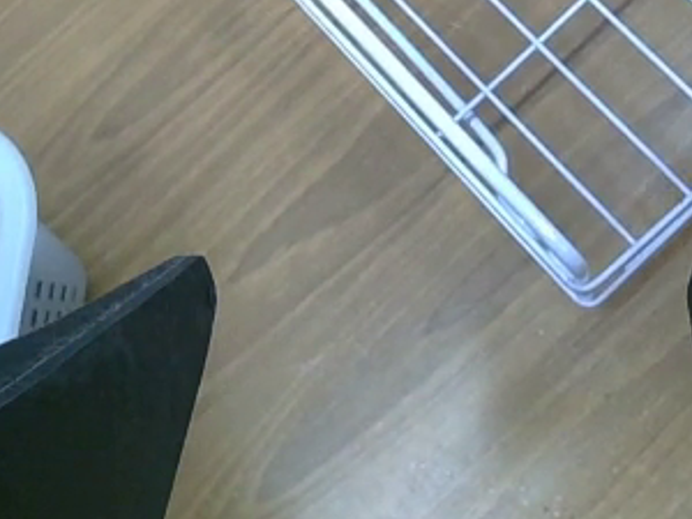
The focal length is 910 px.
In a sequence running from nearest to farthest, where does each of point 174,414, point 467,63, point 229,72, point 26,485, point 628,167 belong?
1. point 26,485
2. point 174,414
3. point 628,167
4. point 467,63
5. point 229,72

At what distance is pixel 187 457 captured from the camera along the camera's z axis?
39.5 cm

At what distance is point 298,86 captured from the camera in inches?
15.80

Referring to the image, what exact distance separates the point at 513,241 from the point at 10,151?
0.615 ft

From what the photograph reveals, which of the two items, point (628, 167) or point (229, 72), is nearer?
point (628, 167)

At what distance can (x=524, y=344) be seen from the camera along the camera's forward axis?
1.183ft

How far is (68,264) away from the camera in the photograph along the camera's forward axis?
15.05 inches

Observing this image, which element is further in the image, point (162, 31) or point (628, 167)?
point (162, 31)

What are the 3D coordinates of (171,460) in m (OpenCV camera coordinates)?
(-0.025, 0.029, 0.141)

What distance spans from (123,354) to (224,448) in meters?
0.277

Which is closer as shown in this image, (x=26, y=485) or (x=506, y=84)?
(x=26, y=485)

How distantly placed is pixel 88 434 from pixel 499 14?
309 mm

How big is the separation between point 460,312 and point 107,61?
0.662 ft

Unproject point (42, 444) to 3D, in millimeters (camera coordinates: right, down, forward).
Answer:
(-31, 19, 102)

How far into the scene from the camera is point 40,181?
0.430 m

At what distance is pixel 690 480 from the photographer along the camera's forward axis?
33.7 cm

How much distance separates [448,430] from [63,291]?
0.161m

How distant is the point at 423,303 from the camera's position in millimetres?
374

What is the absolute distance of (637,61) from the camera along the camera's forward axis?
14.17 inches

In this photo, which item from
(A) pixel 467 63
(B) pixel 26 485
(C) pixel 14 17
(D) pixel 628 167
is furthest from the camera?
(C) pixel 14 17

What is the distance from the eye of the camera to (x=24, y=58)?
1.449 feet

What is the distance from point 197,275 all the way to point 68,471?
0.049 meters

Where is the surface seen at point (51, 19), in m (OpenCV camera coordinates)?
(-0.137, -0.114, 0.440)
